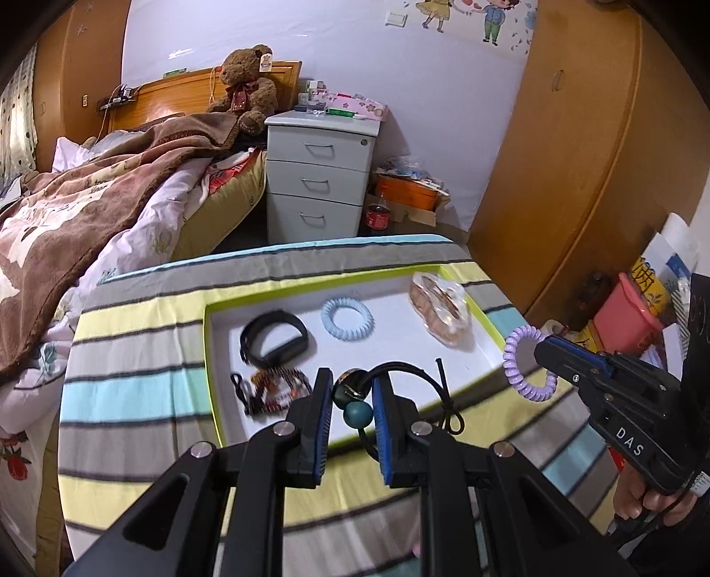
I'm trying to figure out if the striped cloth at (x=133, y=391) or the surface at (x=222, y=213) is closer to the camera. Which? striped cloth at (x=133, y=391)
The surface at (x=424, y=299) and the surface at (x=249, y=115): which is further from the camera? surface at (x=249, y=115)
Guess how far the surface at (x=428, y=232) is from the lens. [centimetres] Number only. 124.8
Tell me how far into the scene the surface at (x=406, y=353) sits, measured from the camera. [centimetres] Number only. 26.8
